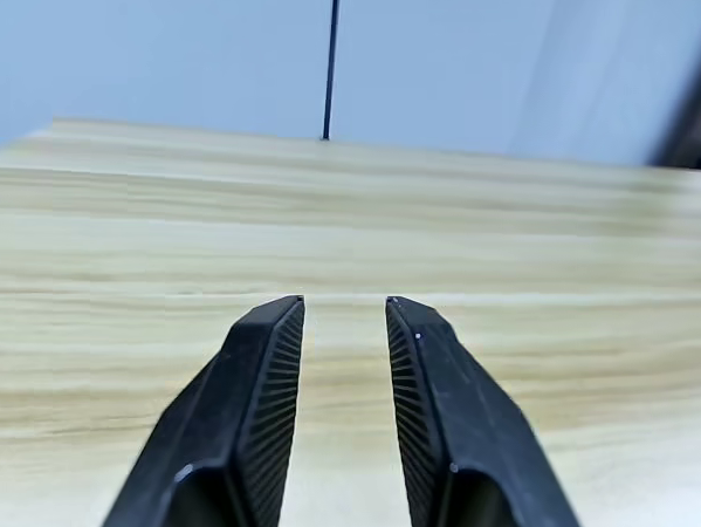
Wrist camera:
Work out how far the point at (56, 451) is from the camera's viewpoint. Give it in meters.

0.166 m.

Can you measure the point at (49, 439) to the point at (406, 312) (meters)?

0.198 m.

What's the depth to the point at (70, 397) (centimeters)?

19.0 cm.

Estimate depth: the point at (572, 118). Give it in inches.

34.4 in.

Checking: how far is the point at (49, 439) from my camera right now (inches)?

6.7 in.

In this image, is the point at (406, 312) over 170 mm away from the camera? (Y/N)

N.

